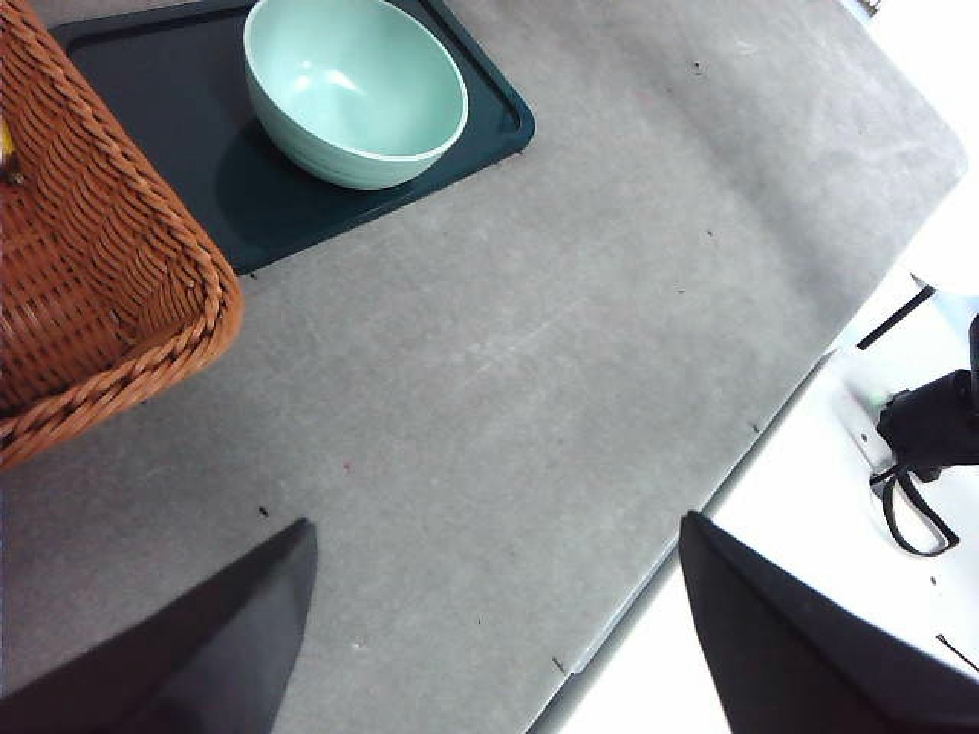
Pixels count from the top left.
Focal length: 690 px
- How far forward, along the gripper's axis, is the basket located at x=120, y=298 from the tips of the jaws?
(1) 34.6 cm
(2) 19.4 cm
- 2
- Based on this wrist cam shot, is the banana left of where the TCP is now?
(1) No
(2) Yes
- 2
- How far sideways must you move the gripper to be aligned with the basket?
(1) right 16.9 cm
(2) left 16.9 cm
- 2
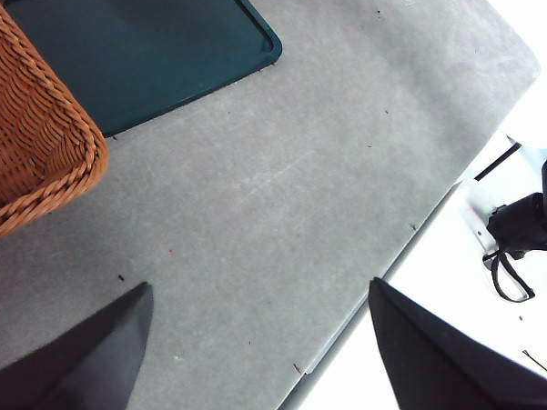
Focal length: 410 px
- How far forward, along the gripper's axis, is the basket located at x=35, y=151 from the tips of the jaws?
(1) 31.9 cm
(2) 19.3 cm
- 2
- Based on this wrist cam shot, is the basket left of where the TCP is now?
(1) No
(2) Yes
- 2
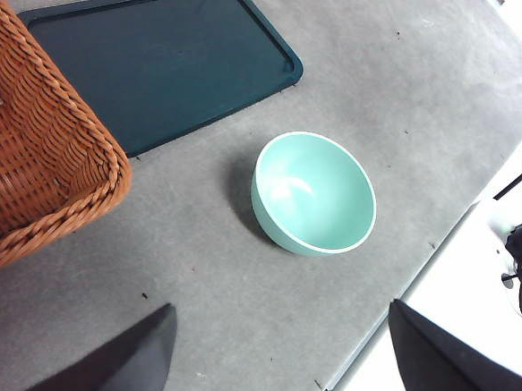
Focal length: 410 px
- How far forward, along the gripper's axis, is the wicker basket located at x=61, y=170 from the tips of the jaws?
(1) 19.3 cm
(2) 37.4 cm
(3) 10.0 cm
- 1
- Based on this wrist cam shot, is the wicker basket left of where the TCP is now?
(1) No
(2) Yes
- 2
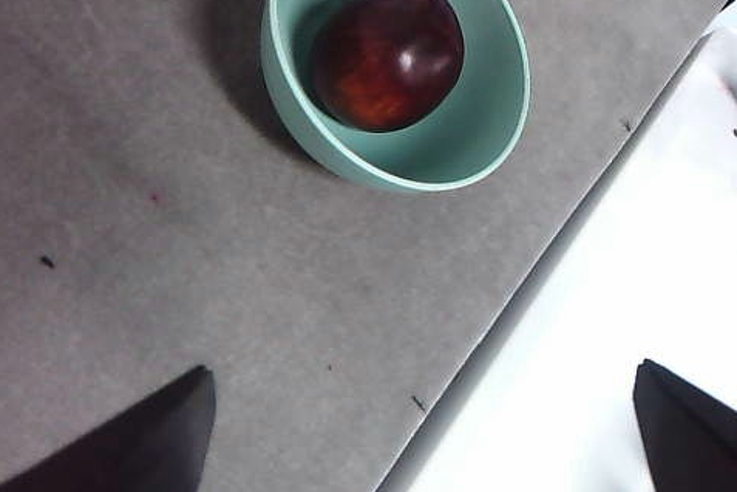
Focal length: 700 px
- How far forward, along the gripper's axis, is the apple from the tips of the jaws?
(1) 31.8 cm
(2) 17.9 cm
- 2
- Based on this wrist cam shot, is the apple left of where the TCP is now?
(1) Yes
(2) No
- 1
